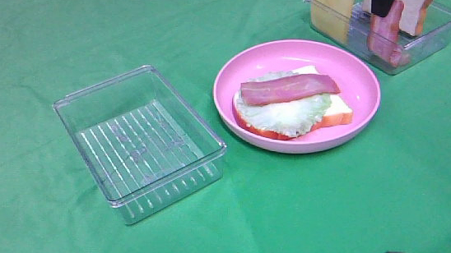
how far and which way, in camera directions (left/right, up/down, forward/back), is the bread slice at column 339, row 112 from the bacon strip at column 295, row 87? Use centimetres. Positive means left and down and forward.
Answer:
(-5.0, 3.6, -2.1)
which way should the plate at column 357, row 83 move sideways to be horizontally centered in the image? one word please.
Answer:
left
